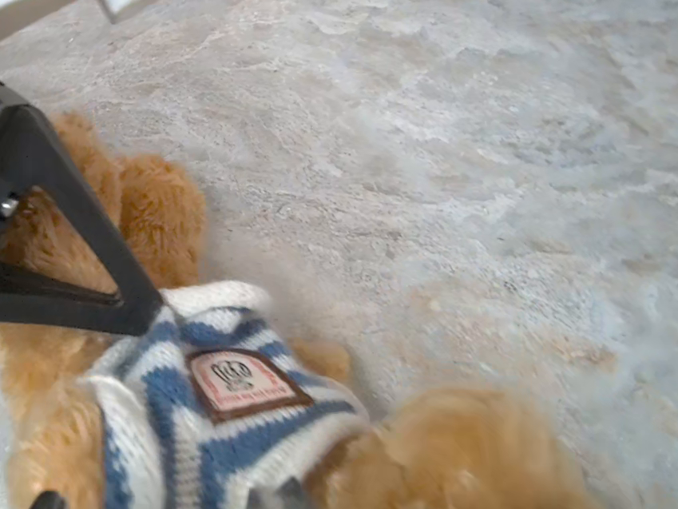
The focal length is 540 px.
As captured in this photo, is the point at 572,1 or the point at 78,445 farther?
the point at 572,1

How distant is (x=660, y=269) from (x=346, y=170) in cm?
16.0

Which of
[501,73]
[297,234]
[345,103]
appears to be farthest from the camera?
[501,73]

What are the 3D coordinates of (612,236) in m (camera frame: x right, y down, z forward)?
(0.135, -0.011, 0.360)

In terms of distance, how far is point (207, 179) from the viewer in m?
0.340

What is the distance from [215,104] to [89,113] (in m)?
0.093

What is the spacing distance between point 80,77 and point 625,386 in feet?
1.211

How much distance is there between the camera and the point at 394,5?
45.8cm

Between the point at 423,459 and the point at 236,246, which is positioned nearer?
the point at 423,459

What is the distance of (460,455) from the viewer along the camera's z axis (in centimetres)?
16.0

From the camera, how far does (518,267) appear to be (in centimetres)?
34.1

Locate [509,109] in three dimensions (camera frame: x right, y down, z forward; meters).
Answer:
(0.102, -0.089, 0.407)

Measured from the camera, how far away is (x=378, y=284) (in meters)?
0.320

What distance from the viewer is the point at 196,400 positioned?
150 mm

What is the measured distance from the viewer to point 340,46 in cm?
42.4

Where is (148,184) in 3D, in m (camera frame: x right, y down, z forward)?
(-0.093, -0.031, 0.255)

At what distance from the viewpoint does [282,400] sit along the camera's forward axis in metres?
0.166

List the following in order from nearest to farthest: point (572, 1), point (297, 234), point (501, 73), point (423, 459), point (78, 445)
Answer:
1. point (78, 445)
2. point (423, 459)
3. point (297, 234)
4. point (501, 73)
5. point (572, 1)

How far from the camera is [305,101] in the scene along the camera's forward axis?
38.9cm

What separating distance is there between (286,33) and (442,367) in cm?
26.0

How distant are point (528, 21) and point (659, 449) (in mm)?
284

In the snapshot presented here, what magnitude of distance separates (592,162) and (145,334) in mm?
306

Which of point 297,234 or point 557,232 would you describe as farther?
point 557,232
